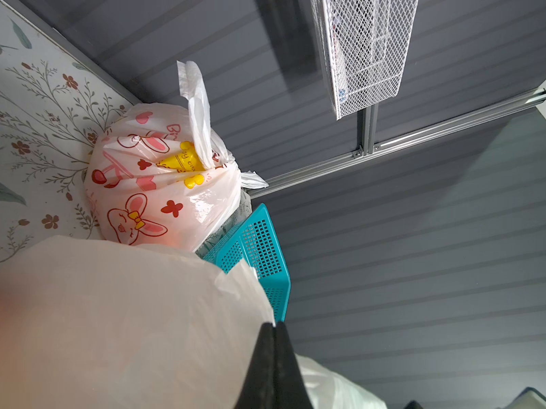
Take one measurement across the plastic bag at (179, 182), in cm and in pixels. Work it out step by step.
Physical size ~ 20.9 cm
Opposite edges: (120, 117), (219, 226)
Size in pixels = sqrt((219 - 120)**2 + (226 - 117)**2) = 147 px
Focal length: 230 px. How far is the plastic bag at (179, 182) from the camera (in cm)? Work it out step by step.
Distance = focal length * physical size / size in pixels = 230 * 20.9 / 147 = 32.7 cm
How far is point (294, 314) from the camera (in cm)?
74.5
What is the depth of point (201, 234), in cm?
32.7
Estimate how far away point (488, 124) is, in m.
0.705
